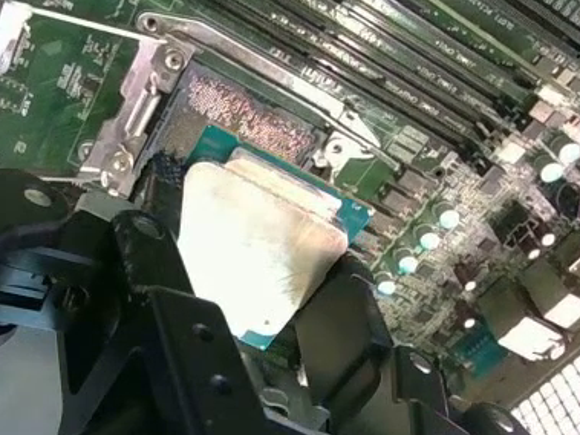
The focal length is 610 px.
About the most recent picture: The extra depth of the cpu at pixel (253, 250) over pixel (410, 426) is 49 mm.
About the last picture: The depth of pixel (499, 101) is 234 mm.
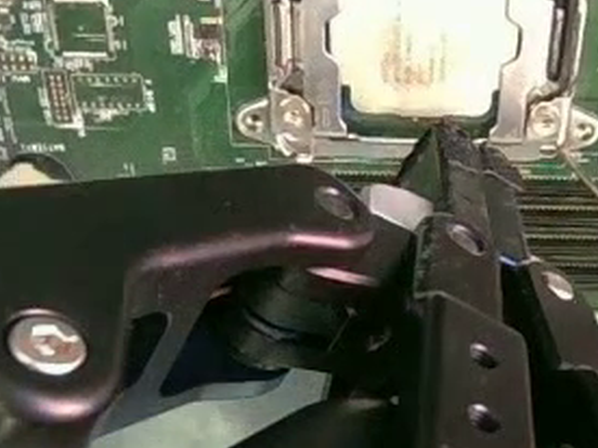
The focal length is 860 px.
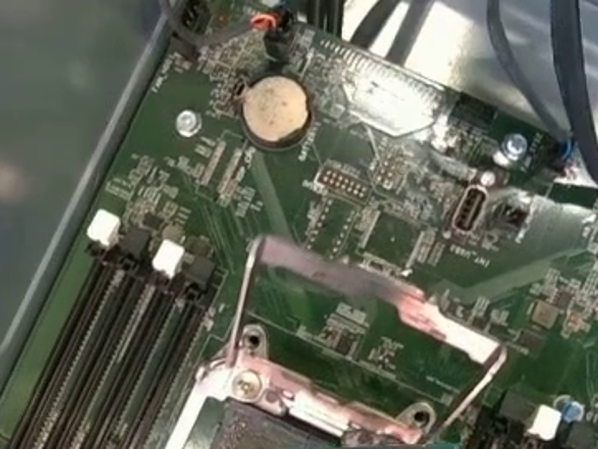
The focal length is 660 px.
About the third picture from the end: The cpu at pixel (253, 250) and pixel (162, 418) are 76 mm apart.
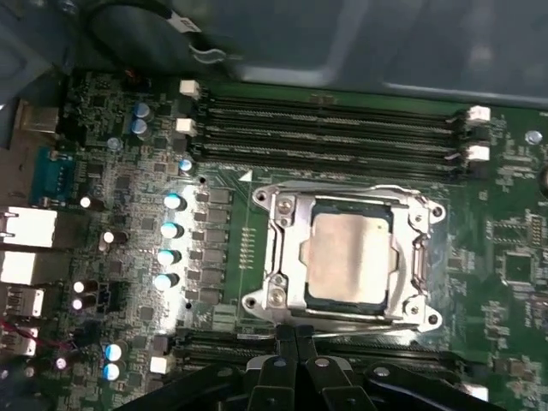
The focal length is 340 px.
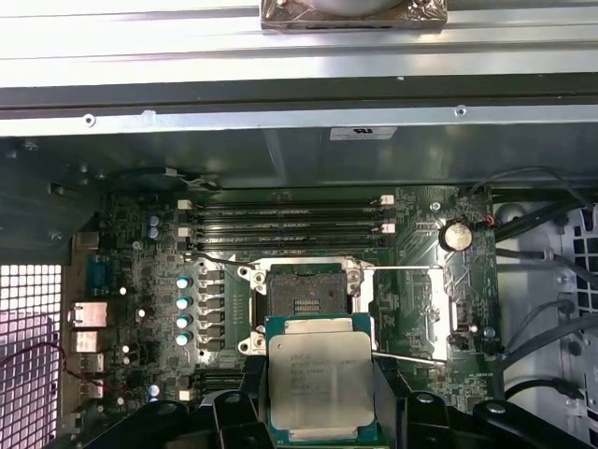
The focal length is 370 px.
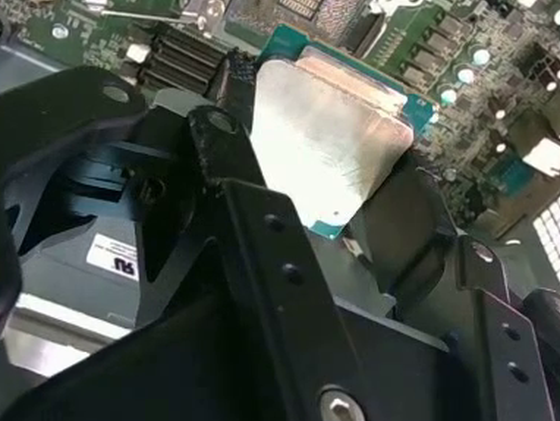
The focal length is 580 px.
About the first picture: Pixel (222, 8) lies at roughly 212 mm from the camera.
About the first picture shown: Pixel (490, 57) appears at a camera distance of 231 mm.
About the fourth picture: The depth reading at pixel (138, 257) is 177 mm.
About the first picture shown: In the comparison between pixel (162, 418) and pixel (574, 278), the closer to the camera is pixel (162, 418).
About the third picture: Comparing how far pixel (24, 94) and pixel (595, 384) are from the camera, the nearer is pixel (24, 94).
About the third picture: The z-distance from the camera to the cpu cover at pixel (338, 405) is 184 mm.
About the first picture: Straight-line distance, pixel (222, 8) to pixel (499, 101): 105 mm.
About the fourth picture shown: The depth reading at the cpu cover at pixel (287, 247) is 173 mm.
